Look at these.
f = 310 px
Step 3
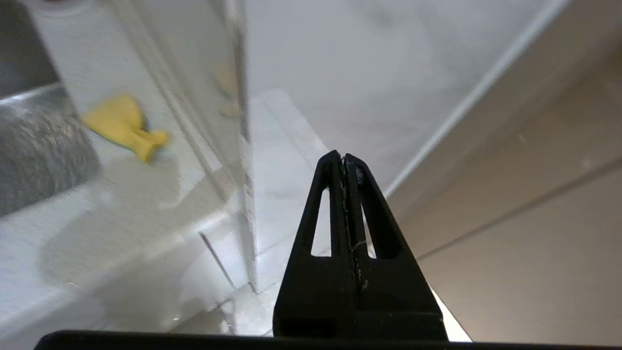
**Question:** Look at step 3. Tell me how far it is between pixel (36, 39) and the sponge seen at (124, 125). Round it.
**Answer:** About 0.32 metres

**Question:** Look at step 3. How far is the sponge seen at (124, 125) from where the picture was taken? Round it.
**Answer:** About 0.41 metres

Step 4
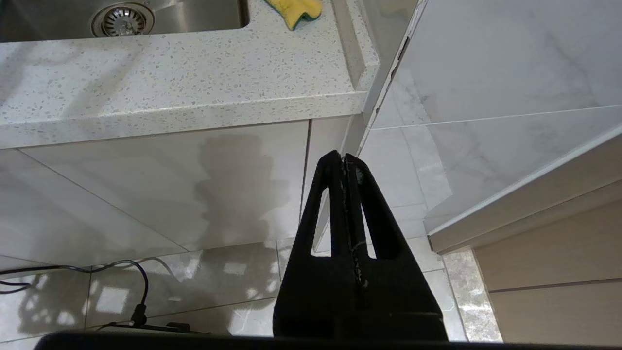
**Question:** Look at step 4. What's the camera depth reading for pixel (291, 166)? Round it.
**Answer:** About 0.50 metres

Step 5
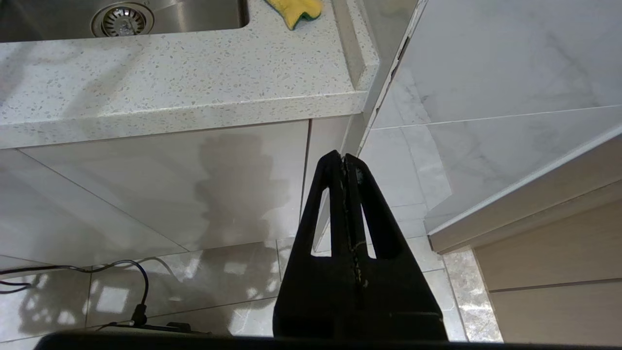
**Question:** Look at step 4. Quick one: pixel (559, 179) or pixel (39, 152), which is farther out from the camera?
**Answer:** Pixel (559, 179)

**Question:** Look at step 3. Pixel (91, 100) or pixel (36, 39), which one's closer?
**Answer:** Pixel (91, 100)

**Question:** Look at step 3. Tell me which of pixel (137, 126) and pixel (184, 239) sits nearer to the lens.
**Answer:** Pixel (184, 239)

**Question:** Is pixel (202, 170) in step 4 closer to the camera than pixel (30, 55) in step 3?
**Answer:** Yep

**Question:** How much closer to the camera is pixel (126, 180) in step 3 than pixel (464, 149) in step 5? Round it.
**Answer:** 0.10 metres

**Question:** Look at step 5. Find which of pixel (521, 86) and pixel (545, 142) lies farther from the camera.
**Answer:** Pixel (545, 142)

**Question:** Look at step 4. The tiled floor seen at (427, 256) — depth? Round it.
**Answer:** About 1.08 metres

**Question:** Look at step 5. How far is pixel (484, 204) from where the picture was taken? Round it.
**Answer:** About 0.76 metres

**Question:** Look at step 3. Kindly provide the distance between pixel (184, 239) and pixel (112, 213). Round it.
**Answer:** About 0.09 metres

